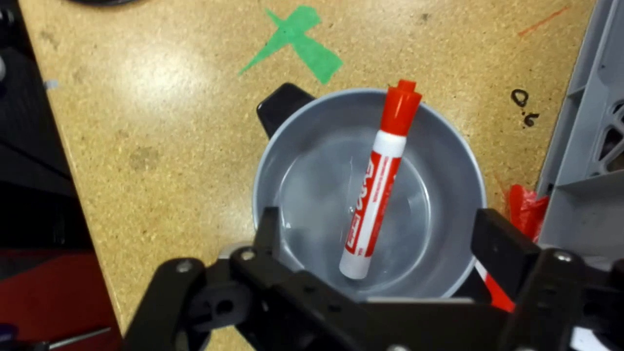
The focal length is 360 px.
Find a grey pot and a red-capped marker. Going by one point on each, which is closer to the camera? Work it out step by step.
Grey pot: pixel (456, 195), depth ~ 22.2 cm
Red-capped marker: pixel (380, 180), depth ~ 19.5 cm
Compare the depths: 19.5 < 22.2
Closer: red-capped marker
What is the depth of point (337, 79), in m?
0.26
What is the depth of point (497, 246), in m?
0.14
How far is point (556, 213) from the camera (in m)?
0.22
